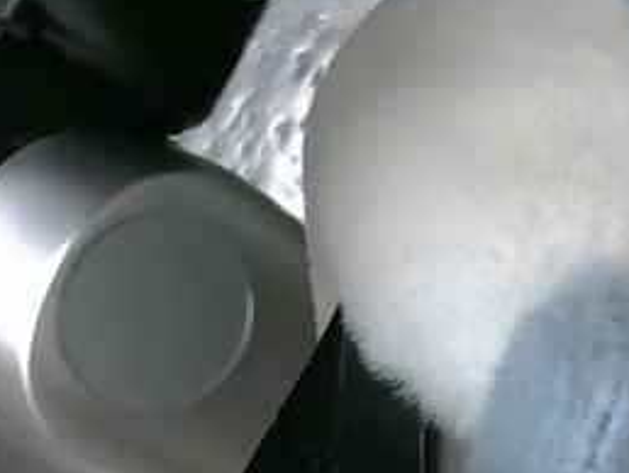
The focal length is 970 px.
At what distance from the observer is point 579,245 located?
70 millimetres

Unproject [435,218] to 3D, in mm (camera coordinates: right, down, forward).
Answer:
(9, -1, 74)

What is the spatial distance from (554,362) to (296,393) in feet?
0.067

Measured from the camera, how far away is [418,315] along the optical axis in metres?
0.071

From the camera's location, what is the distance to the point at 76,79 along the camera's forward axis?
254mm

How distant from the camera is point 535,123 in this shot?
7.6cm

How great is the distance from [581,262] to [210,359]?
0.206m

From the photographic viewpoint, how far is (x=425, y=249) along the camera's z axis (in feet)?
0.241

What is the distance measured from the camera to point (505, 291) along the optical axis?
0.069 m

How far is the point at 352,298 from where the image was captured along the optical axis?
78 mm

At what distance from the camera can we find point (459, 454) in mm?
67

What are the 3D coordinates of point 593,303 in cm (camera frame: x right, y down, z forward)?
(2.0, 0.5, 6.7)

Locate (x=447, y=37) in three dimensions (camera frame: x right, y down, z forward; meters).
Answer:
(0.012, -0.018, 0.089)

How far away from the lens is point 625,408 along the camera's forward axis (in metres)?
0.063
